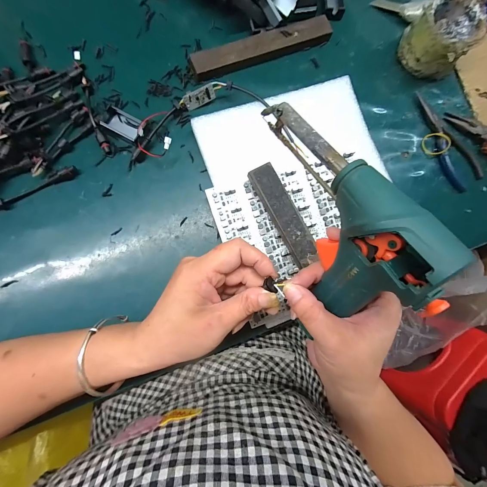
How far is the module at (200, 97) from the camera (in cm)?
31.6
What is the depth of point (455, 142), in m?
0.345
